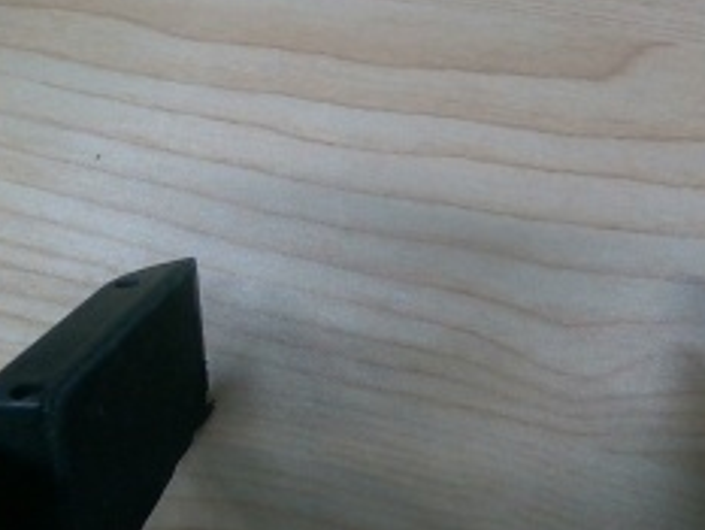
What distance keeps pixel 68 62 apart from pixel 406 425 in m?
0.10

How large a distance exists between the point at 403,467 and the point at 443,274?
0.03 meters

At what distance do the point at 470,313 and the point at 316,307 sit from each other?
0.03 m

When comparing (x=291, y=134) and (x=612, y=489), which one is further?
(x=291, y=134)

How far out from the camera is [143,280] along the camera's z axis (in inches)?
3.23

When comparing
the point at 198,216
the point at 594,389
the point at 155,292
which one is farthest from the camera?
the point at 198,216

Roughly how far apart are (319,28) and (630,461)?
10.2 centimetres

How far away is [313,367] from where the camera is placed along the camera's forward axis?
0.10 meters

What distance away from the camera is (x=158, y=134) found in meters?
0.13

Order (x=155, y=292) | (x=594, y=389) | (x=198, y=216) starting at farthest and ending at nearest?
1. (x=198, y=216)
2. (x=594, y=389)
3. (x=155, y=292)

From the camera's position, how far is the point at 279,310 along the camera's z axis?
10.9 centimetres

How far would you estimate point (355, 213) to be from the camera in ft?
0.38

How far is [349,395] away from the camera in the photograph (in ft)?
0.33

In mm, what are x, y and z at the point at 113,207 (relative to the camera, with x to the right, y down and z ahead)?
(-42, -10, 121)

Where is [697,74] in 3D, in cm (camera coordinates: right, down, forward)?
(6.9, -3.8, 12.6)

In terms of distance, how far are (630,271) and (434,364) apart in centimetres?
3.7

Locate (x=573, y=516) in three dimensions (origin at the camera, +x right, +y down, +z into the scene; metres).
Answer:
(0.031, 0.036, 0.091)

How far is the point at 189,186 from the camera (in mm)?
122

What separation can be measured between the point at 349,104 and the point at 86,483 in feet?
0.28

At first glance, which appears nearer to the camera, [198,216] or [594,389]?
[594,389]

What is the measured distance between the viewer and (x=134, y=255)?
11.6cm

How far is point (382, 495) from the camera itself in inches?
3.72
